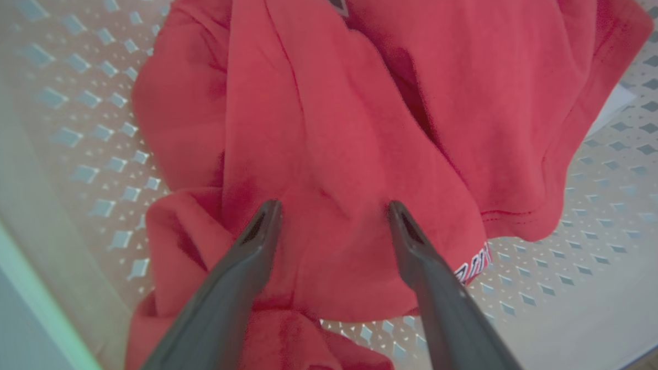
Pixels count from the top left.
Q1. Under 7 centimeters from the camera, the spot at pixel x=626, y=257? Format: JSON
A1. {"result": false}

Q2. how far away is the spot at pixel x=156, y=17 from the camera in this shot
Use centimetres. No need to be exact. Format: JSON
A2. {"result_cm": 13}

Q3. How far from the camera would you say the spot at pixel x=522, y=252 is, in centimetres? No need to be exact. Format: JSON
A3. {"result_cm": 15}

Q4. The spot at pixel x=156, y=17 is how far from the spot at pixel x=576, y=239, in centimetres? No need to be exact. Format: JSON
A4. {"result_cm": 26}

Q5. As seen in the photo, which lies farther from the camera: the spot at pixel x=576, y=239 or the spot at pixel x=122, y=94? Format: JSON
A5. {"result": "spot at pixel x=576, y=239"}

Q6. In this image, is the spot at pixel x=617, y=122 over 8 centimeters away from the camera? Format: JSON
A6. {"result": true}

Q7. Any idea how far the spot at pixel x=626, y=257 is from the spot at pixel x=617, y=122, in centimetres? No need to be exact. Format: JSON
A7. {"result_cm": 9}

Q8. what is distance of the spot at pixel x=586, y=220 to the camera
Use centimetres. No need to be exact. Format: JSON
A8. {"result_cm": 15}

